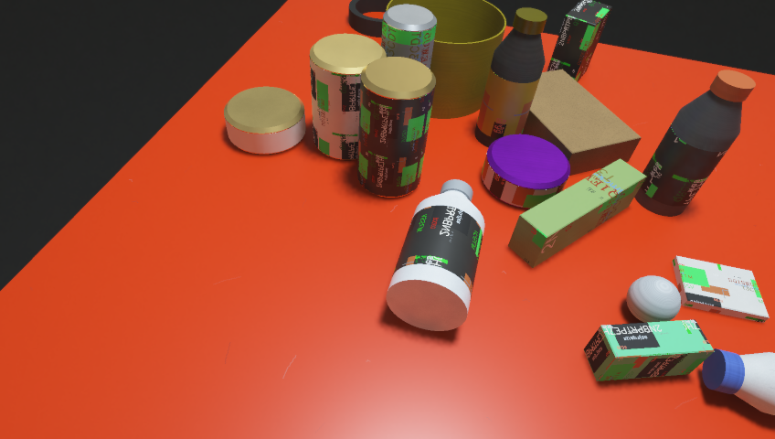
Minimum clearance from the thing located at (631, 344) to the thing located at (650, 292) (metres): 0.010
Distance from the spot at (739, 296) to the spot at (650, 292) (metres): 0.104
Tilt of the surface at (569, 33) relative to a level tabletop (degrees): 90
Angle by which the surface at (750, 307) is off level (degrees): 1
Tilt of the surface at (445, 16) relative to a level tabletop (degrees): 90
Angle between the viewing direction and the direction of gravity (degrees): 43
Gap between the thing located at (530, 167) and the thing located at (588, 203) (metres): 0.013
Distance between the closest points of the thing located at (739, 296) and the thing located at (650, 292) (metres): 0.021
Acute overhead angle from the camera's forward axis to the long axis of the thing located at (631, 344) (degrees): 80
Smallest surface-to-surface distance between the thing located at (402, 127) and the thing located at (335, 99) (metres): 0.004
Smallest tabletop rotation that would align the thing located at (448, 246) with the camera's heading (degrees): 11
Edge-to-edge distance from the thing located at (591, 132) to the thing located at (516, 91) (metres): 0.004
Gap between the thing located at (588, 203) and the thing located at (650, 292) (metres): 0.066
